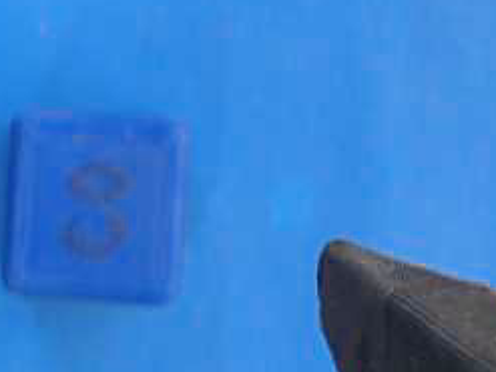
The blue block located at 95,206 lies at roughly 27.3 centimetres from the camera.
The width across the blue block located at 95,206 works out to 3.7 centimetres.
